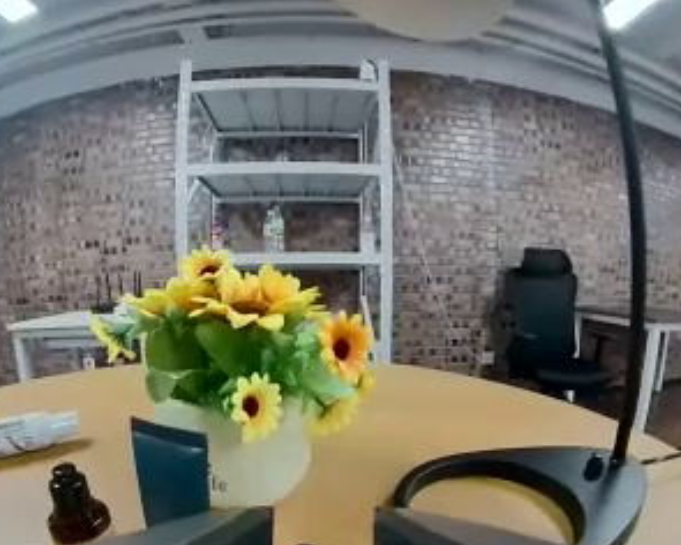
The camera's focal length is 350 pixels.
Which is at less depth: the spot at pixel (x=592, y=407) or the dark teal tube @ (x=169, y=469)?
The dark teal tube @ (x=169, y=469)
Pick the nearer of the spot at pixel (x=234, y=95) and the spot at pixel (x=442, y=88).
The spot at pixel (x=234, y=95)
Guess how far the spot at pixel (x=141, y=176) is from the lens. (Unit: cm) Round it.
220 centimetres
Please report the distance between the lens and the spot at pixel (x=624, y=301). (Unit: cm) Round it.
240 centimetres
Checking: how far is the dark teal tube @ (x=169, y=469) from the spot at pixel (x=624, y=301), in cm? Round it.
331 centimetres
